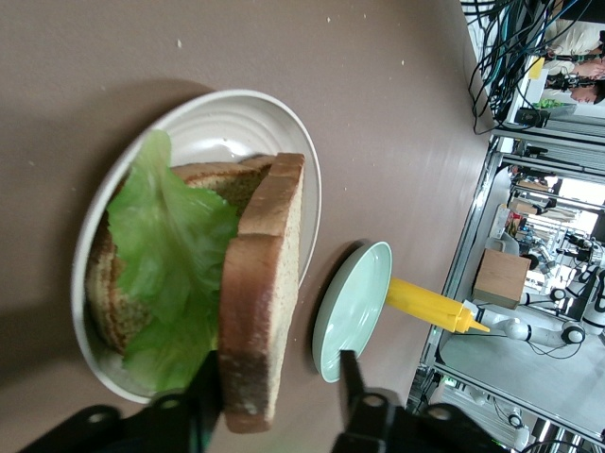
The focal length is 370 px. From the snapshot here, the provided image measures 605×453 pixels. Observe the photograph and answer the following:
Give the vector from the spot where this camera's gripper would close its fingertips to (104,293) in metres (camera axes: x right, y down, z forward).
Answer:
(-0.085, -0.033, 0.007)

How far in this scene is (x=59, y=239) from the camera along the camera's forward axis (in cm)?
17.0

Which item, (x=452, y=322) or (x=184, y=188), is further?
(x=452, y=322)

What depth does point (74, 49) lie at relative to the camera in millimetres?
153

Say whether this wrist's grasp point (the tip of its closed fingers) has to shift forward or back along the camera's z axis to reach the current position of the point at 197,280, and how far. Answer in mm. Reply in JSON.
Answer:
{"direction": "forward", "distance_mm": 23}

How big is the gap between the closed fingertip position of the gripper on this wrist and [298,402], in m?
0.357

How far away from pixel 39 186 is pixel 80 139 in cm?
2.7

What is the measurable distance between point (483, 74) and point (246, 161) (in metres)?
0.848

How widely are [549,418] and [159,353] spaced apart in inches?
96.18

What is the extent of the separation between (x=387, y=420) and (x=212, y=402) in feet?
0.217

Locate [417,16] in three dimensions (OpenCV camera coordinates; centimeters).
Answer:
(13.6, -26.1, 44.1)

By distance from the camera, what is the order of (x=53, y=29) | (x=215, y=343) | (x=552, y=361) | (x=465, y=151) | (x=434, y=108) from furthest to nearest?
(x=552, y=361) > (x=465, y=151) > (x=434, y=108) > (x=215, y=343) > (x=53, y=29)

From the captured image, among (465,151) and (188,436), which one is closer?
(188,436)

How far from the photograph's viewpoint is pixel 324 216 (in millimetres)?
390

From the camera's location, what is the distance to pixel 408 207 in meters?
0.653

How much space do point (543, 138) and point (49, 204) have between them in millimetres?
1455

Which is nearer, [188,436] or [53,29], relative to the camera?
[188,436]

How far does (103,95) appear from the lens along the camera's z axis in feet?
0.550

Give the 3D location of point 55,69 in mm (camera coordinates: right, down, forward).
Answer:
(-103, -66, 149)

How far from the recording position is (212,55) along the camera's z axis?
211 millimetres

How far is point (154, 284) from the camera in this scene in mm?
178

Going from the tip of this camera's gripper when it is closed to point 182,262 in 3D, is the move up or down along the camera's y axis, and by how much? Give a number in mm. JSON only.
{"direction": "up", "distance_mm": 46}

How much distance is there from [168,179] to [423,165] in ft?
1.860

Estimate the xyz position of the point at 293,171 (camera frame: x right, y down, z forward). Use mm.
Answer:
(-6, -31, 192)

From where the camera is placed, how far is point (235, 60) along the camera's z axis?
0.745 feet

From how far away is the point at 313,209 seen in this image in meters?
0.311

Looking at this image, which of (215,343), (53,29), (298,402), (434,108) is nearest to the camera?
(53,29)
